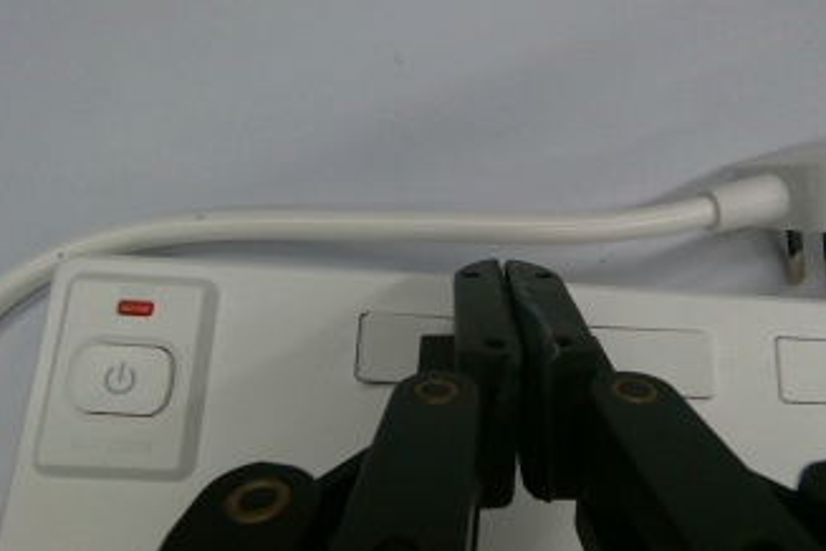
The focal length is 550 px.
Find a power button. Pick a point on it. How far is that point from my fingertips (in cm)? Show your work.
Where the fingertips would meet: pixel (513, 313), depth ≈ 11.2 cm
Power button: pixel (119, 372), depth ≈ 10.5 cm
Ahead = object depth − fingertip depth = 10.5 − 11.2 = -0.7 cm
Right of the fingertips ≈ -7.6 cm
Down from the fingertips ≈ 1.1 cm
Distance = √(ahead² + right² + down²) = √((-0.7)² + (-7.6)² + 1.1²) = 7.7 cm
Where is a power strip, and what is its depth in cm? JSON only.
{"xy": [251, 355], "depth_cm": 11.0}
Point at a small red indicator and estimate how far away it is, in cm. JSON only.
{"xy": [140, 309], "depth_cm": 10.8}
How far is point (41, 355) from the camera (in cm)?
10.7
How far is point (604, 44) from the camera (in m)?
0.163
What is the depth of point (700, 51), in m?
0.166
